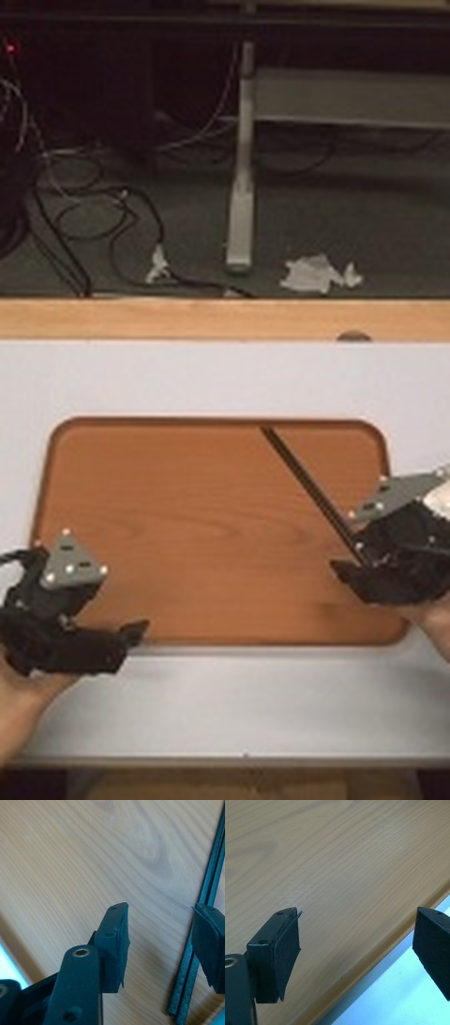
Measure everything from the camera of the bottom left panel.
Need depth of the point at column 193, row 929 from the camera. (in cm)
9.5cm
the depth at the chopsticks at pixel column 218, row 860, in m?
0.151m
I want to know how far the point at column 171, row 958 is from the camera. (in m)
0.135m
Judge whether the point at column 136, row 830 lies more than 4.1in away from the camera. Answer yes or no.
yes
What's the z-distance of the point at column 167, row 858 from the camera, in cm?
15.6cm
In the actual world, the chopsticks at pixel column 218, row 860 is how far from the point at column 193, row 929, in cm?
8.8cm
